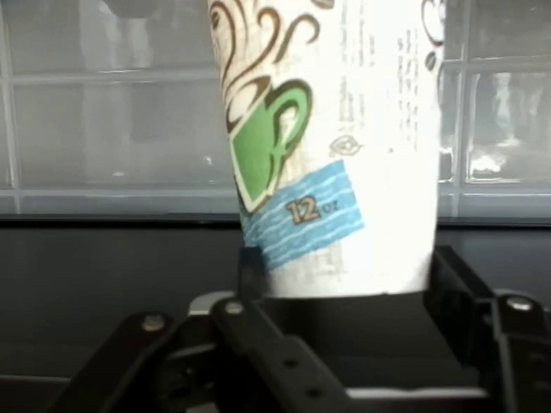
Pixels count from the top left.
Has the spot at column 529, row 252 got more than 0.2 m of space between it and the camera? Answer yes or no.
yes
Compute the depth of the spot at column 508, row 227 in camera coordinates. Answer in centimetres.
44.5
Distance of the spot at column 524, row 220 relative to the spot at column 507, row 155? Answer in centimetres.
5.6
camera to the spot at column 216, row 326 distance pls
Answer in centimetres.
12.0
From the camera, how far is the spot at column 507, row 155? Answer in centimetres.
44.3
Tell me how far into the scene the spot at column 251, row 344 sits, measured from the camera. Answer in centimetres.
10.1
